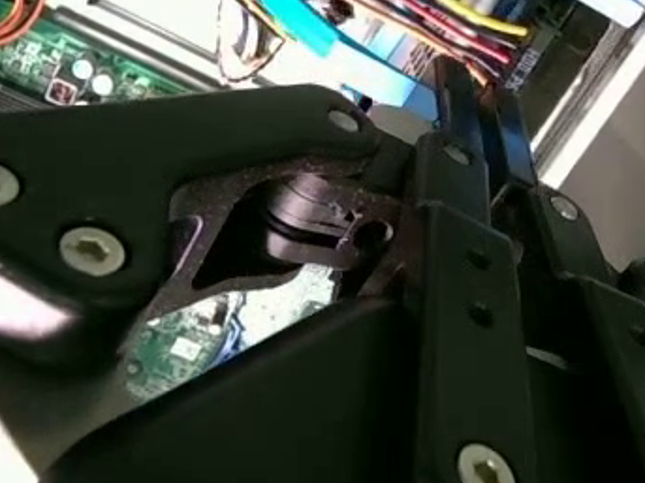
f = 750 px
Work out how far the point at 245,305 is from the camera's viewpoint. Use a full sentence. As far as I can tell, the point at 245,305 is 15.4 inches from the camera.
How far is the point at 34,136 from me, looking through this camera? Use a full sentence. Measured from the camera, the point at 34,136 is 3.2 inches away.
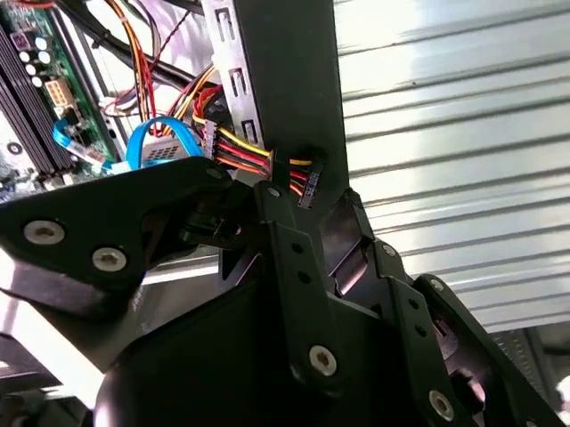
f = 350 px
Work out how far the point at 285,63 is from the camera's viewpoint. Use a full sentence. As far as I can tell, the point at 285,63 is 5.6 inches from the camera.
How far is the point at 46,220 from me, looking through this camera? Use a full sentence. Measured from the camera, the point at 46,220 is 2.7 inches away.
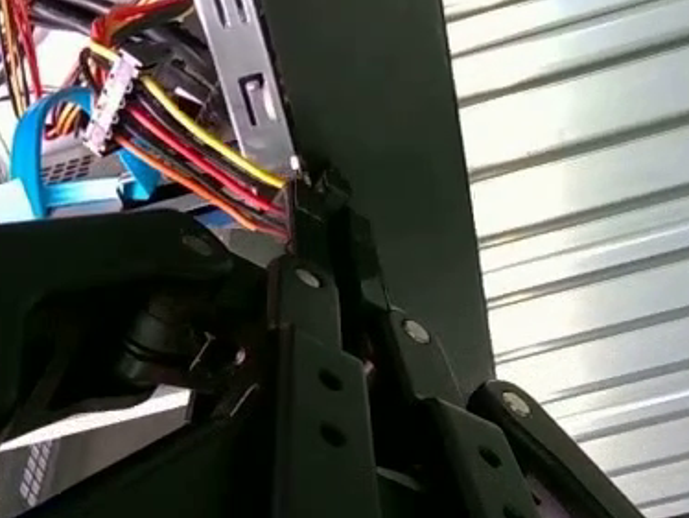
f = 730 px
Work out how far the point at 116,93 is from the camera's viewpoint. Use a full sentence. As far as I can tell, the point at 116,93 is 5.9 inches from the camera.
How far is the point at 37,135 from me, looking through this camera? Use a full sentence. Measured from the camera, the point at 37,135 is 6.4 inches away.
